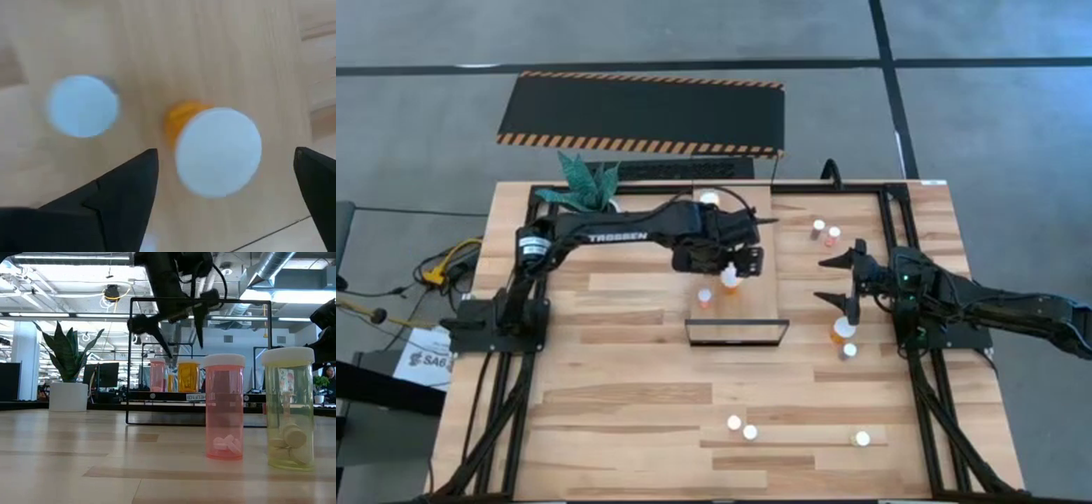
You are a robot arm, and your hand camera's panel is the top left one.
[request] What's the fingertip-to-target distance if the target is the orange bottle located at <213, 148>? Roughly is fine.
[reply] 1 centimeter.
